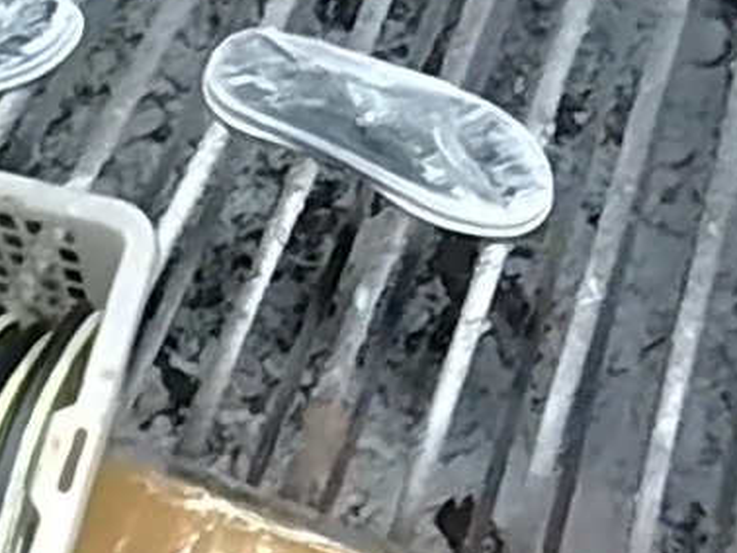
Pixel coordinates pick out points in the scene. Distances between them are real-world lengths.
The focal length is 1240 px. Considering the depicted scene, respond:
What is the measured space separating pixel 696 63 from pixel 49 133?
0.746m

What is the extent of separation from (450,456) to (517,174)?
62.4 cm

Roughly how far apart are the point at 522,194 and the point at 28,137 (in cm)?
74.1

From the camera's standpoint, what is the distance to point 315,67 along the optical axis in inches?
31.98

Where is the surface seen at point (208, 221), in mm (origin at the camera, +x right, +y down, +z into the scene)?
(-164, -56, 1261)

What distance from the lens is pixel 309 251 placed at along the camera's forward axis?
1404 mm

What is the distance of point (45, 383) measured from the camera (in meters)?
0.507

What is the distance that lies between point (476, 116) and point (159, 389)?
642 millimetres

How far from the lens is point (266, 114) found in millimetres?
798

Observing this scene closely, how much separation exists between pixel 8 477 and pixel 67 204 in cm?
12.0

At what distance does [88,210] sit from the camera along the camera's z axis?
1.759 feet

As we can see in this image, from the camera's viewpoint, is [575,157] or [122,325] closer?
[122,325]

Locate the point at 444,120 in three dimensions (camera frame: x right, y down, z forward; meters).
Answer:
(0.048, -0.099, 0.782)

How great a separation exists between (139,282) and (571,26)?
466mm

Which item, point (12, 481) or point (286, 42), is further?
point (286, 42)

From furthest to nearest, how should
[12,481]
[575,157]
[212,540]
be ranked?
[575,157] → [212,540] → [12,481]

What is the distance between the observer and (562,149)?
1406 mm

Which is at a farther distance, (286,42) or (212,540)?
(286,42)

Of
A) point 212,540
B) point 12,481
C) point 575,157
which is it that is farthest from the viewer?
point 575,157

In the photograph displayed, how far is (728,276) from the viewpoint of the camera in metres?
1.447

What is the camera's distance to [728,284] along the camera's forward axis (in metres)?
1.442

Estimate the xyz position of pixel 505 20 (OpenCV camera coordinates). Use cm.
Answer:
(15.8, -29.7, 142.2)

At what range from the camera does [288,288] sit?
4.598 feet
